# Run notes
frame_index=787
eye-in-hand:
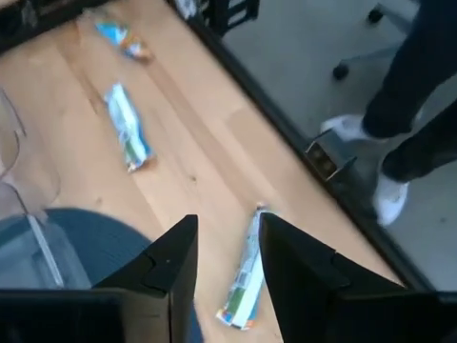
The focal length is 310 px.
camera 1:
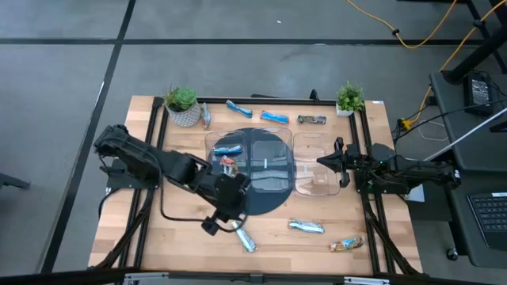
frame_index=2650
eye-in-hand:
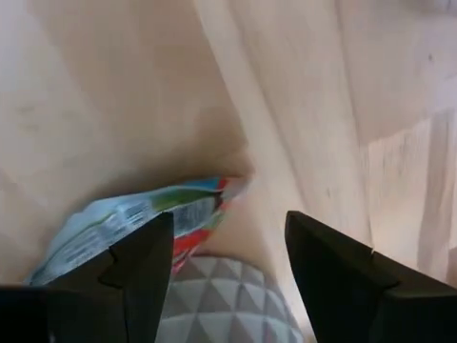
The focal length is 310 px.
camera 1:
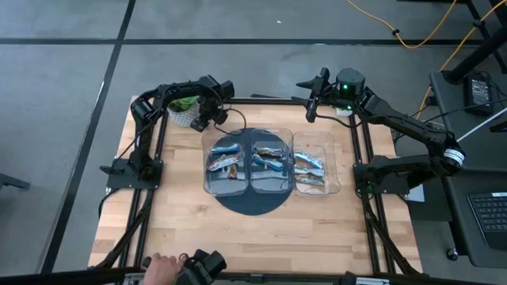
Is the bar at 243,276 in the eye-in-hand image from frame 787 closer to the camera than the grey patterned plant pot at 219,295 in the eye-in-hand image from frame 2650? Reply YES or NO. NO
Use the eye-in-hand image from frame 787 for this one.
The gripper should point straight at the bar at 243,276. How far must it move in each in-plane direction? 33 mm right and 162 mm down
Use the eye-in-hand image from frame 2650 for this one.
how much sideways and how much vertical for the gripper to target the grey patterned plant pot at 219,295 3 mm left and 40 mm down
